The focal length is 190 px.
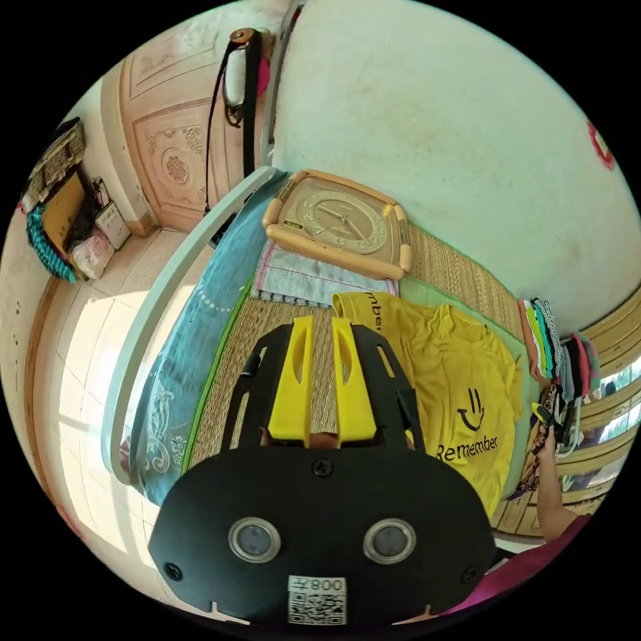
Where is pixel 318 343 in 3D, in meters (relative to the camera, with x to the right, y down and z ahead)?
(-0.008, 0.035, 0.384)

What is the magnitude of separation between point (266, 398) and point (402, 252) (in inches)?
19.98

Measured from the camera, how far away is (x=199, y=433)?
253 mm

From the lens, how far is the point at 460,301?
0.557m

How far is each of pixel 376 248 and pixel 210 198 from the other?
2.841 feet

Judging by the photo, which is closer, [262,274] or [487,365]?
[262,274]

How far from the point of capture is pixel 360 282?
45.2 cm

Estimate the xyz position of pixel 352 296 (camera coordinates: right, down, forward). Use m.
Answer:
(0.066, -0.065, 0.405)

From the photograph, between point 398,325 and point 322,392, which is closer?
point 322,392

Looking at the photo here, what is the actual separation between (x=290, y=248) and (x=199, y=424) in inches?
16.25

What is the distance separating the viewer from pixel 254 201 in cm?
49.0

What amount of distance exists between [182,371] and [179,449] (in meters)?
0.144

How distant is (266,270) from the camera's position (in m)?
0.400

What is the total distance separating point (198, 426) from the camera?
0.257 meters

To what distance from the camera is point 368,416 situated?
0.067 metres

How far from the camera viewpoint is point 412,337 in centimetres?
44.6

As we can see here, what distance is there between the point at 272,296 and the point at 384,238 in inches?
14.32

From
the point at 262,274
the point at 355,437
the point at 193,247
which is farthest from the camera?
the point at 262,274

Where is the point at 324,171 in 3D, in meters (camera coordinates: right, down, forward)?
(0.005, -0.563, 0.546)

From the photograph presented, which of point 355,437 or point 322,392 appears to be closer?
point 355,437

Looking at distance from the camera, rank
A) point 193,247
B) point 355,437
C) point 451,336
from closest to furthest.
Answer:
1. point 355,437
2. point 193,247
3. point 451,336

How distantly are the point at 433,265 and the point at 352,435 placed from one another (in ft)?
2.328

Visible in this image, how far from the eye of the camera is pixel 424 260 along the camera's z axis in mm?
589
